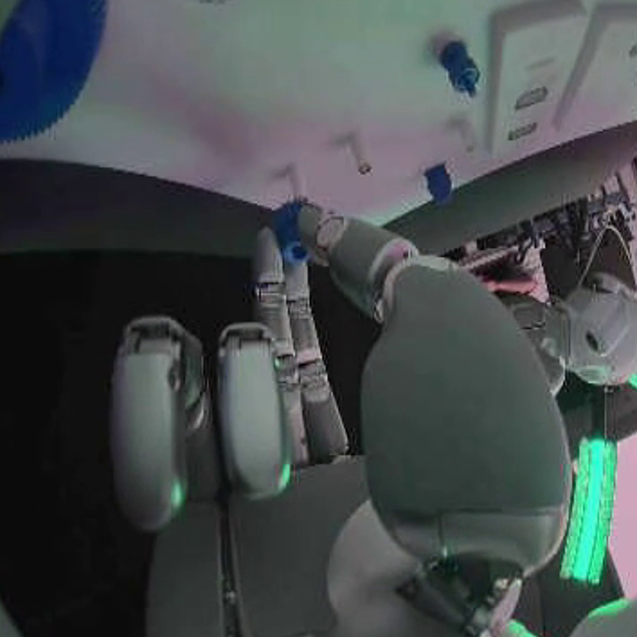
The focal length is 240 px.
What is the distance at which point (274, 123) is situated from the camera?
101mm

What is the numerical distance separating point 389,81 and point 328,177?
7.1 cm

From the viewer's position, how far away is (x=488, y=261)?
4.031ft

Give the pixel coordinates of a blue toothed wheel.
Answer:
(31,36)

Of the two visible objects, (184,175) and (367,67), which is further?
(184,175)

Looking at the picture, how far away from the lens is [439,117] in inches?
4.53

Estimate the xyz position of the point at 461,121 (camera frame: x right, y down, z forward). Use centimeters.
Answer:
(8.9, -10.4, 11.9)

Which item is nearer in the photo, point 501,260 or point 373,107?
point 373,107

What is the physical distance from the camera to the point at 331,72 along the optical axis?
8.2 cm

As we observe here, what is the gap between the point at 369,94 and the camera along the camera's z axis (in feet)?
0.315

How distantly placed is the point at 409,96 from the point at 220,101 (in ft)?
0.297

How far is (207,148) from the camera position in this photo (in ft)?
0.330

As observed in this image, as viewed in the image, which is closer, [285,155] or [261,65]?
[261,65]

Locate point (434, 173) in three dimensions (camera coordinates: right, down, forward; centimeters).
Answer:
(9.1, -9.5, 16.7)

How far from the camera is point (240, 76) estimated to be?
0.073 metres

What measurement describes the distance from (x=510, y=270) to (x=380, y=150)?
1.633 meters

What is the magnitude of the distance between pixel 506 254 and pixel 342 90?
1.580 metres

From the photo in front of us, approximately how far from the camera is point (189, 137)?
90 millimetres
